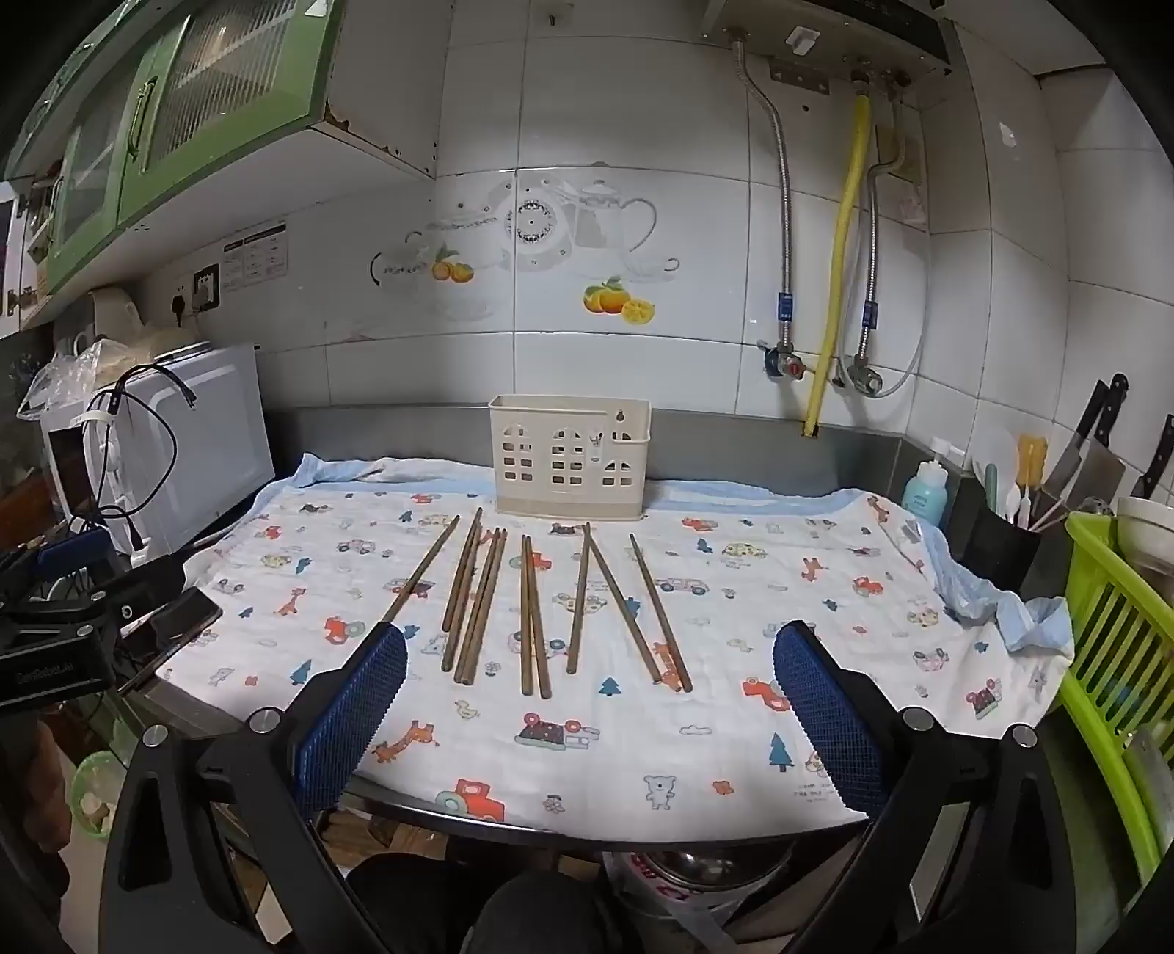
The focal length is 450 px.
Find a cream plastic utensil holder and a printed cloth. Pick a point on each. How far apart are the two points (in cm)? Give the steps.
Cream plastic utensil holder: at (569, 459), depth ≈ 54.8 cm
Printed cloth: at (625, 756), depth ≈ 27.3 cm
Gap in the image plane ≈ 23.0 cm
Depth gap = 54.8 - 27.3 = 27.5 cm
Distance = √(gap in the image plane² + depth gap²) = √(23.0² + 27.5²) = 35.9 cm
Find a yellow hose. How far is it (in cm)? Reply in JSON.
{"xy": [833, 343], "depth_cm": 57.1}
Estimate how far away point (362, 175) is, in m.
0.439
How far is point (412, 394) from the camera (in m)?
0.672
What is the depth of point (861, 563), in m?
0.482
